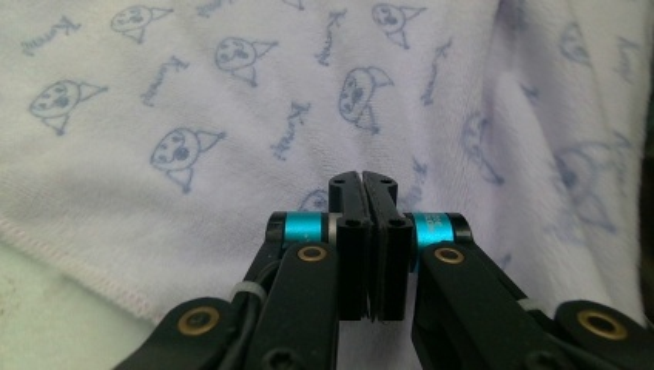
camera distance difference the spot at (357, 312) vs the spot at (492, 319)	2.9 cm
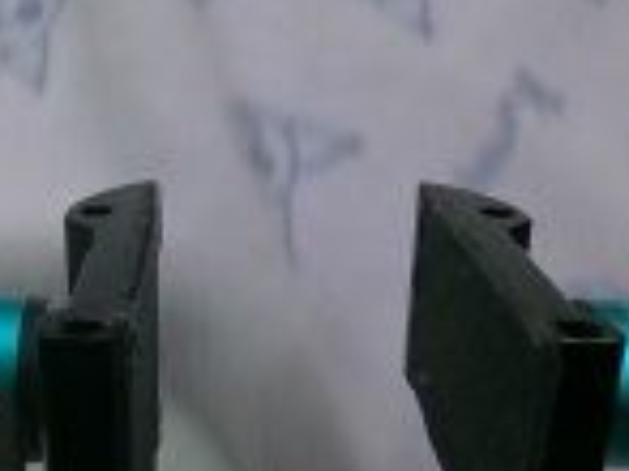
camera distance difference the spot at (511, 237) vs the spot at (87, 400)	2.3 cm
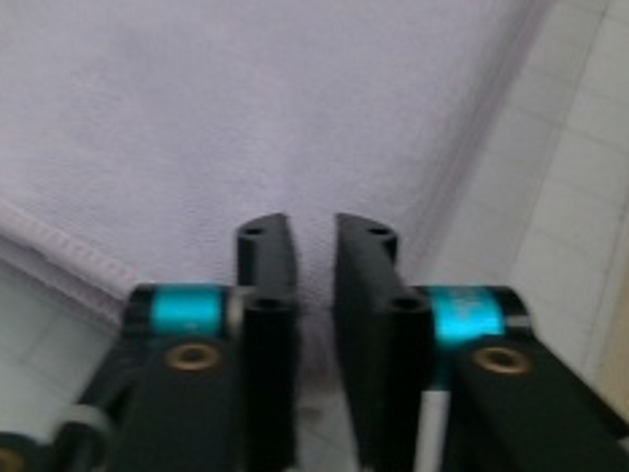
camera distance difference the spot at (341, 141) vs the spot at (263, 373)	8.2 cm
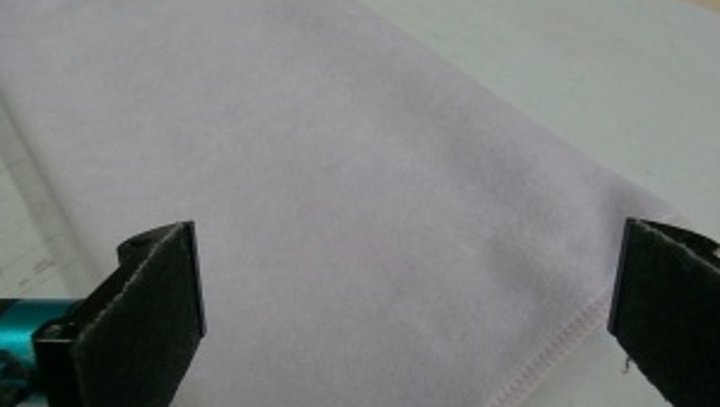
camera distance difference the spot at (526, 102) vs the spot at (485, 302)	6.2 cm
